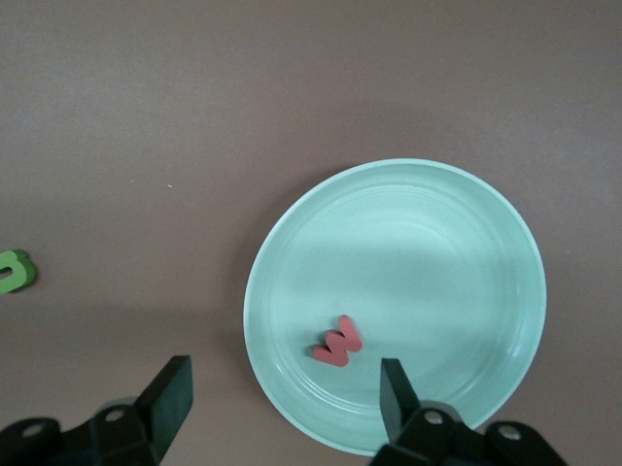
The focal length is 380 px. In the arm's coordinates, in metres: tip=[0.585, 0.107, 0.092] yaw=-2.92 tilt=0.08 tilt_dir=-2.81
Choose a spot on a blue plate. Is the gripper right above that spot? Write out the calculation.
Blue plate: at (406, 247)
Going straight down, the gripper lands at: (285, 310)
Gap right in the image ≈ 0.083 m
Gap up in the image ≈ 0.041 m
Image right, in the arm's axes = (cos(yaw), sin(yaw)) = (cos(-2.92), sin(-2.92)) = (-0.976, -0.220)
Image up, in the arm's axes = (-sin(yaw), cos(yaw)) = (0.220, -0.976)
Move = gap right × image right + gap up × image up = 0.083 × (-0.976, -0.220) + 0.041 × (0.220, -0.976) = (-0.072, -0.058) m
New position = tip + move = (0.585, 0.107) + (-0.072, -0.058) = (0.513, 0.049) m
Length of the move = √((-0.072)² + (-0.058)²) = 0.092 m
Lined up (within 0.02 m)? 0.092 ≥ 0.02, so no
